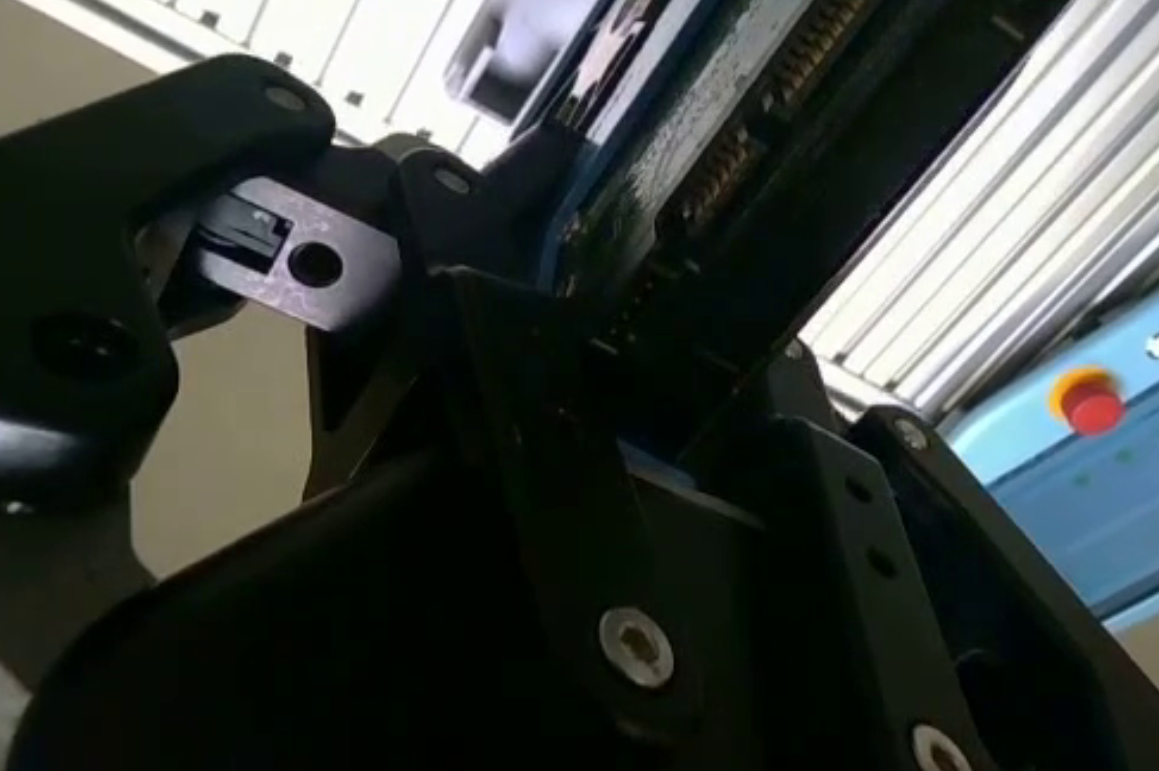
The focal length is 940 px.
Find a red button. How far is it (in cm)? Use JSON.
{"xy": [1093, 408], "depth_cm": 50.8}
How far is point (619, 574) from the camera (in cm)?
6.9
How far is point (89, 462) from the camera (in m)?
0.063
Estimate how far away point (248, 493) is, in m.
1.697
